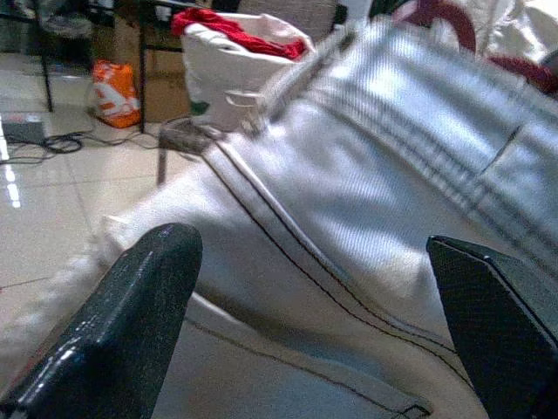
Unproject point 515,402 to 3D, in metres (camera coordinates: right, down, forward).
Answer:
(0.044, 0.037, 0.067)

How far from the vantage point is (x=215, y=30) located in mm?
957

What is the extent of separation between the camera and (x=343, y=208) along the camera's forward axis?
0.372 ft

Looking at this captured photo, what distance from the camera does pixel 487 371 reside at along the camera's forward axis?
0.242ft

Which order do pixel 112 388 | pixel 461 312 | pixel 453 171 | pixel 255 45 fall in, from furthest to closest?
pixel 255 45, pixel 453 171, pixel 461 312, pixel 112 388

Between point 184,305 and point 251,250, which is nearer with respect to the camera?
point 184,305

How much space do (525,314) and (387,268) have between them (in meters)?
0.05

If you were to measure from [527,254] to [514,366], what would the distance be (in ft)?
0.17

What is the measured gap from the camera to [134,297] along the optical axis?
66 millimetres

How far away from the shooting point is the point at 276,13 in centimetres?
104.3

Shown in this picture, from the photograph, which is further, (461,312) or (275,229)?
(275,229)

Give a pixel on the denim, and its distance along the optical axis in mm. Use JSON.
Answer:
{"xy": [366, 175], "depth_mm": 114}

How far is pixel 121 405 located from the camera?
0.207 ft

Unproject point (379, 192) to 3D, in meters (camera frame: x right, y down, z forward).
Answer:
(0.031, -0.005, 0.113)

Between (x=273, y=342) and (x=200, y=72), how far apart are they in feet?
3.23

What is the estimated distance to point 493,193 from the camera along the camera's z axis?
106mm

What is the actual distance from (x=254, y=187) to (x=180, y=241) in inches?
1.41

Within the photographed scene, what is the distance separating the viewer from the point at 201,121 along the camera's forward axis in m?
1.01
